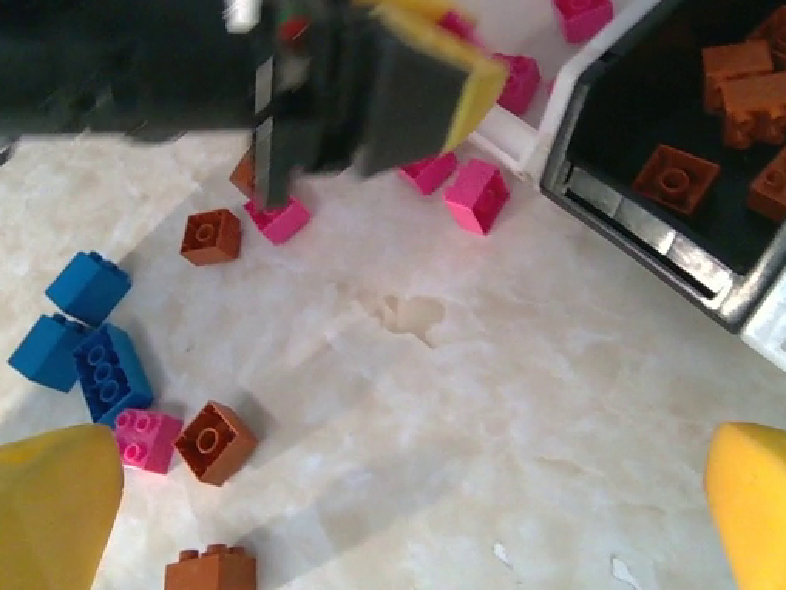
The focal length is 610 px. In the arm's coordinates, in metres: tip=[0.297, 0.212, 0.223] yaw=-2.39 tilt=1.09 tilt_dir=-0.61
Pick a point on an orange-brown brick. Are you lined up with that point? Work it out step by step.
Orange-brown brick: at (223, 567)
Going straight down, the gripper lands at: (592, 569)
Error right in the image ≈ -0.167 m
Error up in the image ≈ 0.003 m
Image right, in the arm's axes = (cos(yaw), sin(yaw)) = (cos(-2.39), sin(-2.39)) = (-0.731, -0.683)
Image up, in the arm's axes = (-sin(yaw), cos(yaw)) = (0.683, -0.731)
Move = error right * image right + error up * image up = -0.167 * (-0.731, -0.683) + 0.003 * (0.683, -0.731) = (0.124, 0.112) m
Target = tip + move = (0.297, 0.212) + (0.124, 0.112) = (0.421, 0.324) m
Length of the move = sqrt(0.124^2 + 0.112^2) = 0.167 m
Lined up (within 0.02 m)? 0.167 >= 0.02, so no
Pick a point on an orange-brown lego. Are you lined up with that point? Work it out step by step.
Orange-brown lego: at (677, 179)
Going straight down, the gripper lands at: (592, 569)
Error right in the image ≈ 0.074 m
Error up in the image ≈ 0.169 m
Image right, in the arm's axes = (cos(yaw), sin(yaw)) = (cos(-2.39), sin(-2.39)) = (-0.731, -0.683)
Image up, in the arm's axes = (-sin(yaw), cos(yaw)) = (0.683, -0.731)
Move = error right * image right + error up * image up = 0.074 * (-0.731, -0.683) + 0.169 * (0.683, -0.731) = (0.061, -0.174) m
Target = tip + move = (0.297, 0.212) + (0.061, -0.174) = (0.358, 0.038) m
Length of the move = sqrt(0.061^2 + (-0.174)^2) = 0.184 m
Lined up (within 0.02 m)? 0.184 >= 0.02, so no
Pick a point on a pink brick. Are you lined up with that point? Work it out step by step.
Pink brick: at (149, 434)
Going straight down, the gripper lands at: (592, 569)
Error right in the image ≈ -0.236 m
Error up in the image ≈ 0.073 m
Image right, in the arm's axes = (cos(yaw), sin(yaw)) = (cos(-2.39), sin(-2.39)) = (-0.731, -0.683)
Image up, in the arm's axes = (-sin(yaw), cos(yaw)) = (0.683, -0.731)
Move = error right * image right + error up * image up = -0.236 * (-0.731, -0.683) + 0.073 * (0.683, -0.731) = (0.222, 0.108) m
Target = tip + move = (0.297, 0.212) + (0.222, 0.108) = (0.519, 0.320) m
Length of the move = sqrt(0.222^2 + 0.108^2) = 0.247 m
Lined up (within 0.02 m)? 0.247 >= 0.02, so no
